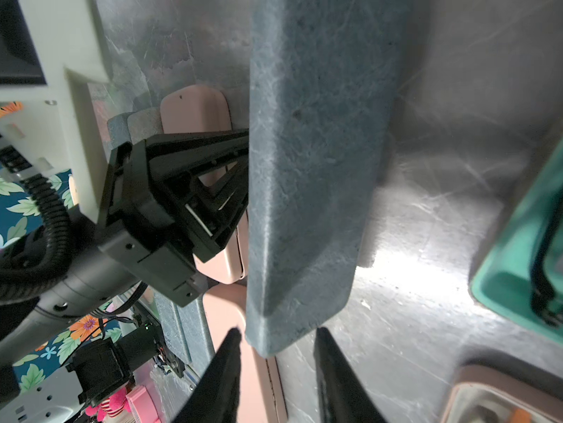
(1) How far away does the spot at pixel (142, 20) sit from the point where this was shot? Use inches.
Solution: 9.4 inches.
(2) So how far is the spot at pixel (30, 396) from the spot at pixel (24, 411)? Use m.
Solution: 0.016 meters.
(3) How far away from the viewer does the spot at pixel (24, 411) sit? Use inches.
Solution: 12.8 inches.
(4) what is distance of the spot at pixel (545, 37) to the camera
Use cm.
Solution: 9.4 centimeters.
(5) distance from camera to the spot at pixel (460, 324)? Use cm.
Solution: 13.9 centimeters.
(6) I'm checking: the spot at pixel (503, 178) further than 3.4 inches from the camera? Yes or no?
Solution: Yes.
